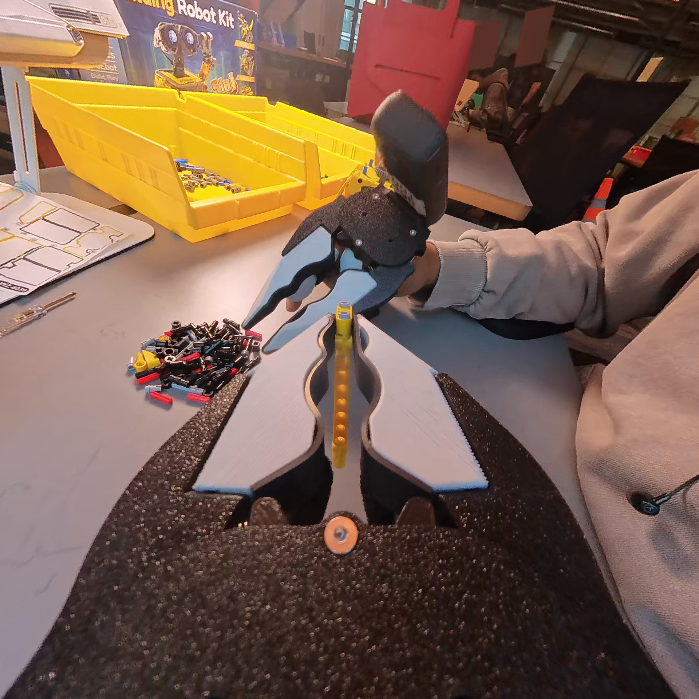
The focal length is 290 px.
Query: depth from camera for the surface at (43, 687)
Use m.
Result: 0.039 m.
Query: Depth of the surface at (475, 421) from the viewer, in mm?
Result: 80 mm.
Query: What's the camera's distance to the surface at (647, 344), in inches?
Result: 8.8 in.
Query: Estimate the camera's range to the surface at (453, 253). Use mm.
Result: 306 mm.
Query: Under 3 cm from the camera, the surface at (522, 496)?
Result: Nope.
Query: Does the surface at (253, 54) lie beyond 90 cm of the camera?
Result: Nope.
